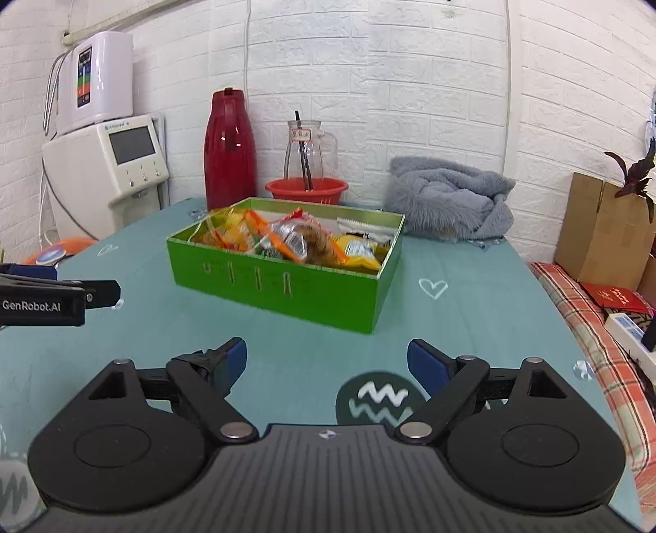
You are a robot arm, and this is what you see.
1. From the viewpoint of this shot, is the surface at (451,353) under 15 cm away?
Nope
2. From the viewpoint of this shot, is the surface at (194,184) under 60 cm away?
Nope
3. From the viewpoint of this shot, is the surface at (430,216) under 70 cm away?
Yep
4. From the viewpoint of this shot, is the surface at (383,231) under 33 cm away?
Nope
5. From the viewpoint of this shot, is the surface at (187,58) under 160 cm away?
Yep
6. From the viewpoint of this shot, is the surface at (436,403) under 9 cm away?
Yep
